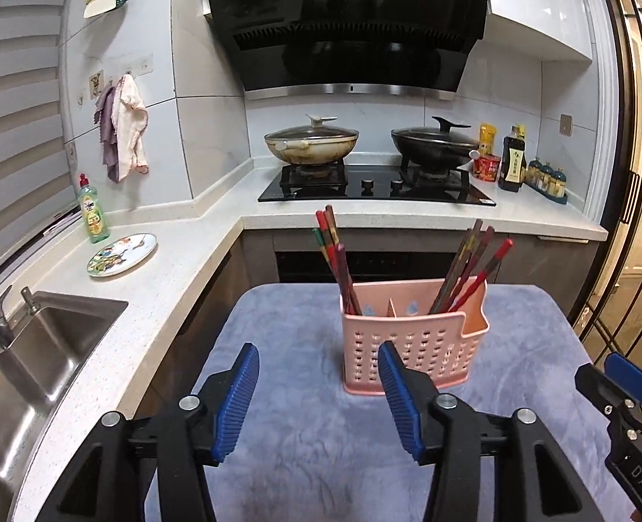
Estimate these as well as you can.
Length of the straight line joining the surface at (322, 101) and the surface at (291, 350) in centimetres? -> 105.5 cm
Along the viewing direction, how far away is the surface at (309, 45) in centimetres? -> 82.4 cm
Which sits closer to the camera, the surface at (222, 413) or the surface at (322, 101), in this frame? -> The surface at (222, 413)
